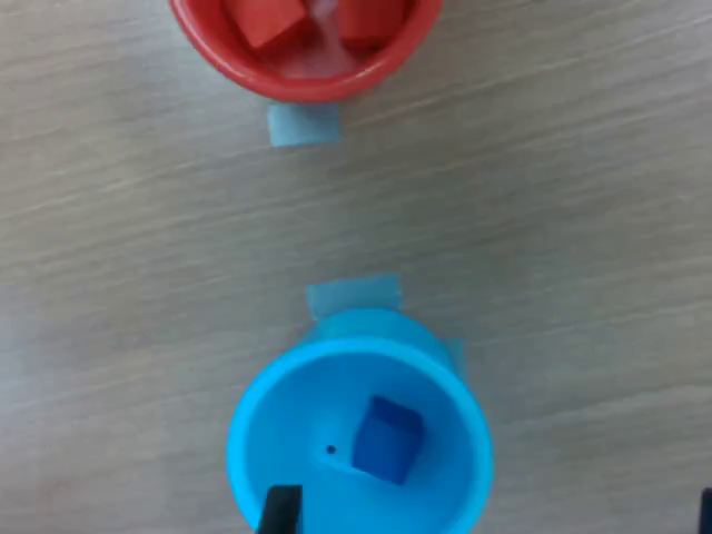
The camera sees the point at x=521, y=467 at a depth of 33.1 centimeters.
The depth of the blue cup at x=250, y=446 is 26.8 centimeters.
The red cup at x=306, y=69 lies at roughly 29.3 centimeters from the camera.
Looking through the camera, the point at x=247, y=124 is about 30.6 centimeters away.
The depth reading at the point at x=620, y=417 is 32.2 centimeters.
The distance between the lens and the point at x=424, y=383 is 31.2 centimeters.
